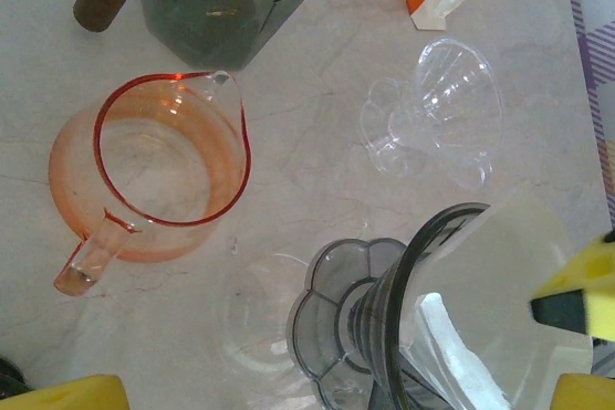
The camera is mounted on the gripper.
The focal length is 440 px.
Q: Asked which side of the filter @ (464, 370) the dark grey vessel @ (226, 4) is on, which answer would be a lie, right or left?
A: right
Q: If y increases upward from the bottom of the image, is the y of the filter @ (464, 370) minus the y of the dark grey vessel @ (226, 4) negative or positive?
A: negative
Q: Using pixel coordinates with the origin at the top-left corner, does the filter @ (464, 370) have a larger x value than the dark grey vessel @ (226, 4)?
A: yes
